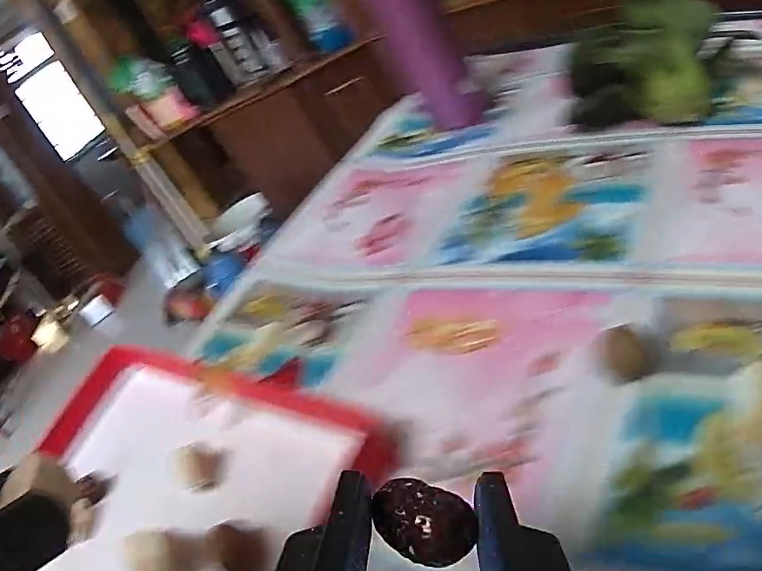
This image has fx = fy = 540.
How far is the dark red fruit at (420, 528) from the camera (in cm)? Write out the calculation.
True span: about 1.8 cm
Edges: (408, 561), (436, 486)
Apparent span = sqrt((436 - 408)^2 + (561 - 486)^2) = 80 px
Distance from the camera = focal length * true span / apparent span = 540 * 1.8 / 80 = 12.2 cm
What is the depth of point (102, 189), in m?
3.566
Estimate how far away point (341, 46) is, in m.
1.285
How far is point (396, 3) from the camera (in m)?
0.385
